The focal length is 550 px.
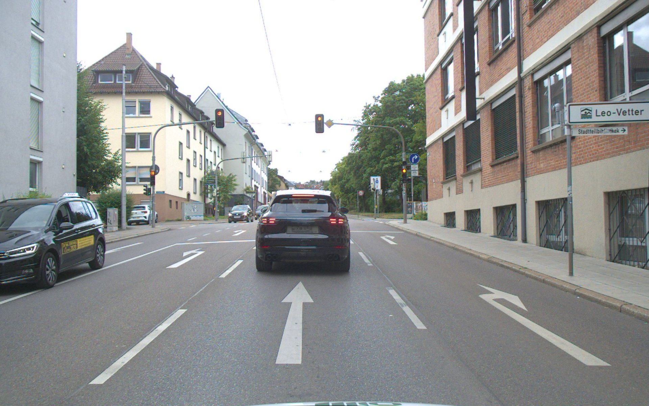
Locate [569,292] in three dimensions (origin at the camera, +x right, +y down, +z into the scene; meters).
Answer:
(4.12, 1.52, 9.40)

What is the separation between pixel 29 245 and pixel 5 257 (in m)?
0.41

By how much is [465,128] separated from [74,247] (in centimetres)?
1792

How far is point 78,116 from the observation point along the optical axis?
1234 inches

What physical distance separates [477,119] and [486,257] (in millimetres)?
9781

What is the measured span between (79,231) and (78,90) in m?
23.8

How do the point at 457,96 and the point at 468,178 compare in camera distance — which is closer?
the point at 468,178

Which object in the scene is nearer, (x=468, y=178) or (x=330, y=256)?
(x=330, y=256)

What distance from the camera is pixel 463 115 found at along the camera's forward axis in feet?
80.0

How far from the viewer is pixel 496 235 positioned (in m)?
19.9

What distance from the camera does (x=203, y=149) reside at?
65631 millimetres

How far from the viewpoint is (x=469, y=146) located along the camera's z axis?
78.6ft

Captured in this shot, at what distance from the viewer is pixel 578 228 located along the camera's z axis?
13882 millimetres

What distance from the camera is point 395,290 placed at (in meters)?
9.23

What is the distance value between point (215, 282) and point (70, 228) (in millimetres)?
3371

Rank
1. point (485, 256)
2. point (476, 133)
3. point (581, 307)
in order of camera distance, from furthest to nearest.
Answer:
point (476, 133) > point (485, 256) > point (581, 307)

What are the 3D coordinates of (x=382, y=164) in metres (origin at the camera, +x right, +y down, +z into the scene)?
(5.27, -3.34, 54.49)

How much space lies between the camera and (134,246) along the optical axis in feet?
65.7

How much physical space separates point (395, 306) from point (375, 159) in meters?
48.8

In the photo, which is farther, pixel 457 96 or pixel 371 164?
pixel 371 164

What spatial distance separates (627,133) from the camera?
10.4 metres

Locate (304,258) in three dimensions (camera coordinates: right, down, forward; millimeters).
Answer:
(-498, 1093, 10674)

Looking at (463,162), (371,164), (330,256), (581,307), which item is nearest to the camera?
(581,307)
